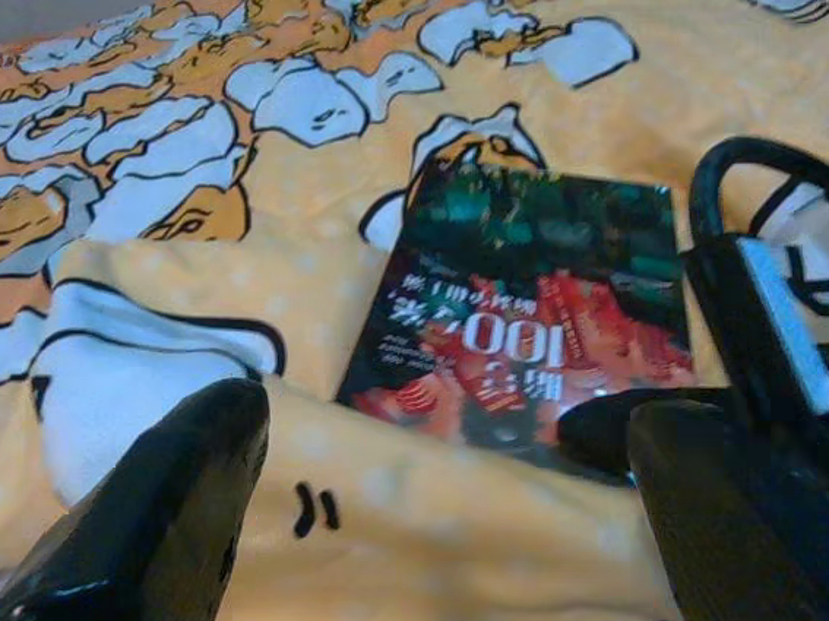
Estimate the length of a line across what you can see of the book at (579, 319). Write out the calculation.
Actual span ≈ 13.6 cm
Edge pixels: (387, 269), (689, 349)
Apparent span = √((689 - 387)² + (349 - 269)²) = 312 px
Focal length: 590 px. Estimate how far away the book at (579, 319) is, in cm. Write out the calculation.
Distance from the camera = focal length × actual span / apparent span = 590 × 13.6 / 312 = 25.7 cm
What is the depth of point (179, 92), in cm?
62.0
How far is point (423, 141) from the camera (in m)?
0.406
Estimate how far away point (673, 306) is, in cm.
26.1
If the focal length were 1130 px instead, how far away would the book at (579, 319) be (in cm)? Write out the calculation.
Distance from the camera = focal length × actual span / apparent span = 1130 × 13.6 / 312 = 49.3 cm
